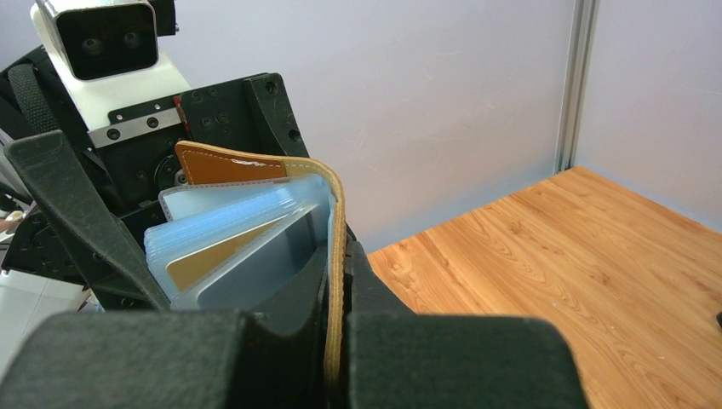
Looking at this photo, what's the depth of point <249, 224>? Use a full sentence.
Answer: Looking through the camera, point <249, 224> is about 12.4 centimeters away.
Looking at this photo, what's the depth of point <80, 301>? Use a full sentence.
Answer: Looking through the camera, point <80, 301> is about 29.2 centimeters away.
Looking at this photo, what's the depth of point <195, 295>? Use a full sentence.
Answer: Looking through the camera, point <195, 295> is about 10.4 centimeters away.
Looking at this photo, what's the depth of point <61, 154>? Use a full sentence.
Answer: Looking through the camera, point <61, 154> is about 15.9 centimeters away.
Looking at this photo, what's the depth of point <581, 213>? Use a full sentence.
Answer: Looking through the camera, point <581, 213> is about 76.0 centimeters away.
